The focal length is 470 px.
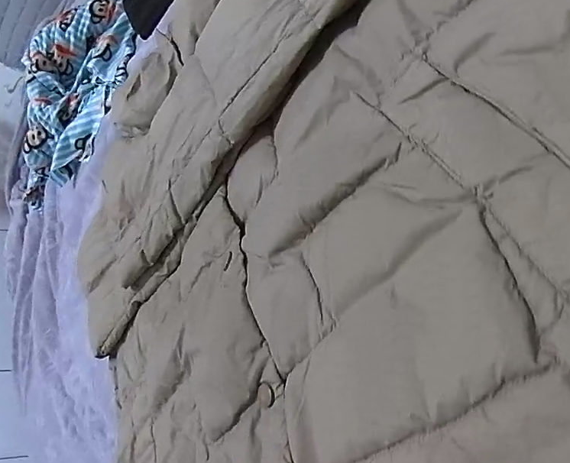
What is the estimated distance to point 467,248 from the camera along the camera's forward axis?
176mm

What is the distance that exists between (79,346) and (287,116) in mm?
542

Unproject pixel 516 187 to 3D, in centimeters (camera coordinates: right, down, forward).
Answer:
(8.6, -2.0, 16.6)

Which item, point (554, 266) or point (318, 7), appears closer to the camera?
point (554, 266)

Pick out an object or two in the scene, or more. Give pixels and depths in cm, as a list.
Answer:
- blue monkey-print garment (72,77): 88.6 cm

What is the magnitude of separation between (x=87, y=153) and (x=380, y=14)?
635 mm

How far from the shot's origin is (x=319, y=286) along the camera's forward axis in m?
0.239

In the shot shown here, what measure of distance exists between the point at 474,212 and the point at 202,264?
22.6 cm

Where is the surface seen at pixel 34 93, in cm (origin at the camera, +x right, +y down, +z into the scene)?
(-50.4, -29.7, 82.1)

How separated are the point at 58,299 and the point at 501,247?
33.18 inches

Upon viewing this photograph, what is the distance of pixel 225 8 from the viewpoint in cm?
38.4

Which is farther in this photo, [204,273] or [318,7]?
[204,273]

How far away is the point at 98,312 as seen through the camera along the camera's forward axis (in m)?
0.518

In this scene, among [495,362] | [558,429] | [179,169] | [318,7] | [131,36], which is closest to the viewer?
[558,429]

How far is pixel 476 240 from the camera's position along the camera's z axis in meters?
0.174

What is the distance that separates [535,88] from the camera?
0.556 ft

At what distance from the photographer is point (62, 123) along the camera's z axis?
83.0 centimetres

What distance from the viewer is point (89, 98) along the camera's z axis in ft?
2.656
